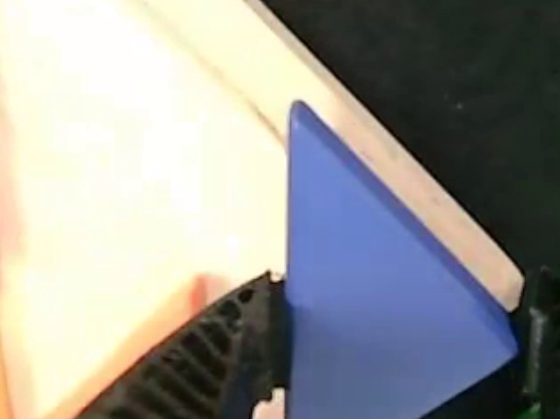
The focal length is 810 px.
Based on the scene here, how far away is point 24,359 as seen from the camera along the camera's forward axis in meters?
0.142

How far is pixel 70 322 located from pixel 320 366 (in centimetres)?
4.3

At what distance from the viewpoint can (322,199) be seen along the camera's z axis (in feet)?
0.383

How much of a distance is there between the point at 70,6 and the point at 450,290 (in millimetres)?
68

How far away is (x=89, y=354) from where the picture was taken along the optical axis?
0.141 meters

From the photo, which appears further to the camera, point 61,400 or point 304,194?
point 61,400

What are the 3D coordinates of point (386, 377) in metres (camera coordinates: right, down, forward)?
(0.016, 0.026, 0.124)

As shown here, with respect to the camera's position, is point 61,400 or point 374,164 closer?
point 374,164

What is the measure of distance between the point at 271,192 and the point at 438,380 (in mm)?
39

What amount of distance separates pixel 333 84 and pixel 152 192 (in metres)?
0.033

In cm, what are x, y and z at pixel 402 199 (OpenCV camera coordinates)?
(1.9, -0.2, 12.6)

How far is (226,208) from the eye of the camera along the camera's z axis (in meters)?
0.130

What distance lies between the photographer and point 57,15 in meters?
0.119

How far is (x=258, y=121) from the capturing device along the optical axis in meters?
0.125

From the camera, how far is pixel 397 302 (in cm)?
12.0

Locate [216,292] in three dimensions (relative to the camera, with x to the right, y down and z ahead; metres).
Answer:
(-0.011, 0.014, 0.136)

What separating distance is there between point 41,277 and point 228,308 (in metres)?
0.034

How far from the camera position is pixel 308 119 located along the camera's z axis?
11.5cm

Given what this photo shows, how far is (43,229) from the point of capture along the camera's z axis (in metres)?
0.133
